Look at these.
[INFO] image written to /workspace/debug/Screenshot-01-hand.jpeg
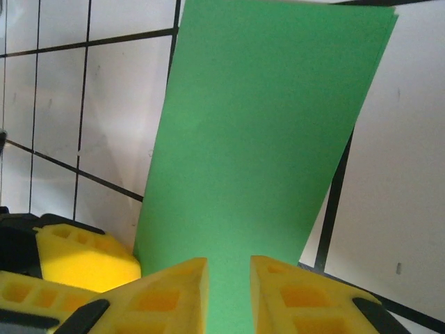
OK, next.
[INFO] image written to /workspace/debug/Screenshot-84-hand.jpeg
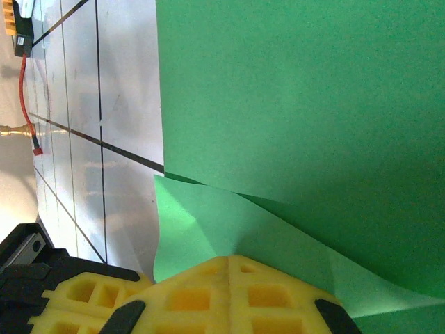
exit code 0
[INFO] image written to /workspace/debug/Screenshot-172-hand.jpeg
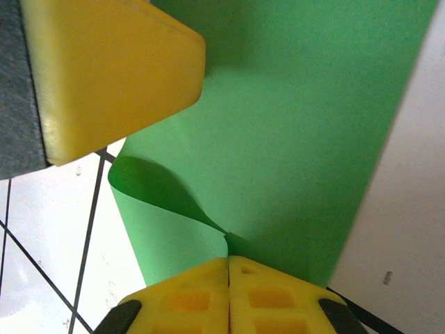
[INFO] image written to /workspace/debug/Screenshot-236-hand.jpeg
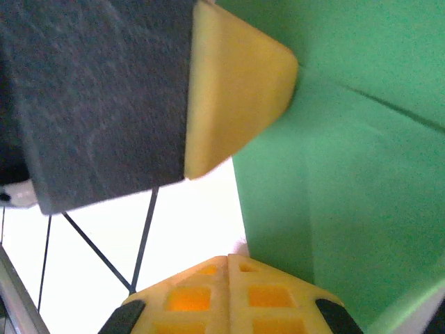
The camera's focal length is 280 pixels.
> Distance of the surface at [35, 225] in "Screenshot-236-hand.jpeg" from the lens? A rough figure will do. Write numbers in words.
Eight inches.
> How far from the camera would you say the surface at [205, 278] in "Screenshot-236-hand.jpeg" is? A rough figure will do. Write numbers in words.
Three inches.
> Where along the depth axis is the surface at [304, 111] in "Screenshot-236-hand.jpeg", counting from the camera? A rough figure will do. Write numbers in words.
Three inches.
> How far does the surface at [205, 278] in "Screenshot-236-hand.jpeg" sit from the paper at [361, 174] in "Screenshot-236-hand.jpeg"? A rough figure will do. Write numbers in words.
Two inches.
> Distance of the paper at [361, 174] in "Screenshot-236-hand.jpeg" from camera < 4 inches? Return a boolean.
True
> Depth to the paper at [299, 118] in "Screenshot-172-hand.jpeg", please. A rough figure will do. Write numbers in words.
Three inches.
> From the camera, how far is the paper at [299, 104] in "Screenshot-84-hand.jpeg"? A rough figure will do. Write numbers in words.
Three inches.
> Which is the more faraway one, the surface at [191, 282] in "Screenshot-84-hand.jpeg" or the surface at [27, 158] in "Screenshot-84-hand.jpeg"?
The surface at [27, 158] in "Screenshot-84-hand.jpeg".
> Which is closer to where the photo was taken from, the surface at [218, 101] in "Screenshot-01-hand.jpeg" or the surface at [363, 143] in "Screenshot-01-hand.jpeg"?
The surface at [363, 143] in "Screenshot-01-hand.jpeg".
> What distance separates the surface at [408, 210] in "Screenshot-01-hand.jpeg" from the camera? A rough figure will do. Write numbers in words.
Three inches.
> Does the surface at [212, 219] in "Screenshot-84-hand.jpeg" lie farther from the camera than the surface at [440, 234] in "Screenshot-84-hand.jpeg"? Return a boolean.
True
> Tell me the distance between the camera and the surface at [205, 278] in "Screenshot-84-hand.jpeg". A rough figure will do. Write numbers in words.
Three inches.
